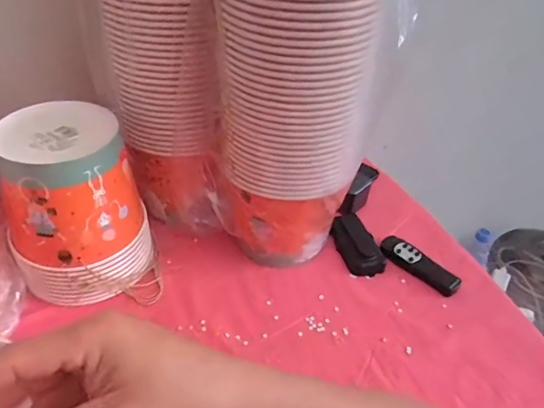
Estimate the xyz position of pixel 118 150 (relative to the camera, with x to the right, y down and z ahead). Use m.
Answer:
(-0.168, -0.058, 0.495)

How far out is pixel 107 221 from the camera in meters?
0.51

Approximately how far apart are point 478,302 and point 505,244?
0.84m

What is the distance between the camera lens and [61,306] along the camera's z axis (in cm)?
54.2

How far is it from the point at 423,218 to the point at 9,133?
0.56 m

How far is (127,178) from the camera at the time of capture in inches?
20.52

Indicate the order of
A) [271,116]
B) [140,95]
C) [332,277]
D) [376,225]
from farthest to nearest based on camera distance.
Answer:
[376,225] → [332,277] → [140,95] → [271,116]

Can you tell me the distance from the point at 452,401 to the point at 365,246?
22.2cm

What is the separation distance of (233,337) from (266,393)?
0.26 metres

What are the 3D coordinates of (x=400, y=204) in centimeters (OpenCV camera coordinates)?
(20.6, 0.1, 73.9)

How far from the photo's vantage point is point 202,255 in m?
0.63

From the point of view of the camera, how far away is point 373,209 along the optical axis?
76.6 cm

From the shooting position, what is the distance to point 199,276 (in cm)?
60.1

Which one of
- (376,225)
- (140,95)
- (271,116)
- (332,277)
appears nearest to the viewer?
(271,116)

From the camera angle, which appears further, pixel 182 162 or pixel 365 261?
pixel 365 261

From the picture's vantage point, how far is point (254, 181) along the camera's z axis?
0.53 meters

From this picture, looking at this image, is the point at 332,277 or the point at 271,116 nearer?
the point at 271,116

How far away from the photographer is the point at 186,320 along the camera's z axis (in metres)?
0.55

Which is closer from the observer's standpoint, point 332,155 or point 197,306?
point 332,155

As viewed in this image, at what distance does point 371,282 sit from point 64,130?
0.42 metres

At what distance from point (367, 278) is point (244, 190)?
8.33 inches

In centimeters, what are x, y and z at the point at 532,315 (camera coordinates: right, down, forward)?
(65.6, 28.0, 116.7)

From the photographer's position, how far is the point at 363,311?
0.58 m
